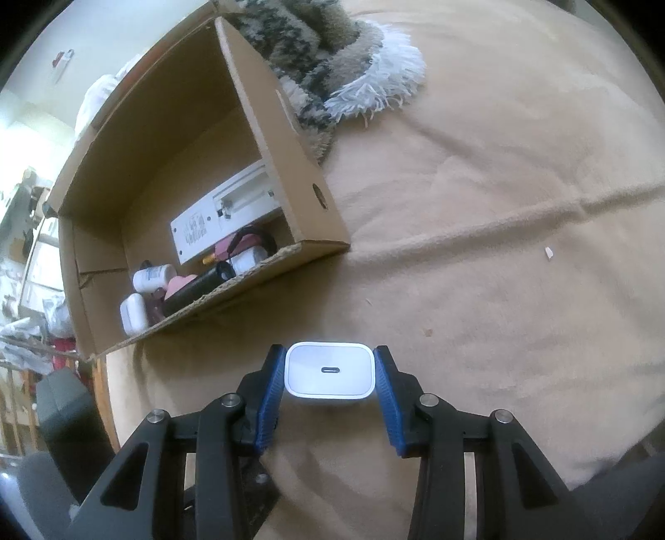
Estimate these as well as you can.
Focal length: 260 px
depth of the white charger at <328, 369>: 11 cm
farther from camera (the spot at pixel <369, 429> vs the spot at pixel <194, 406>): the spot at pixel <194, 406>
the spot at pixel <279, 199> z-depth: 9 cm
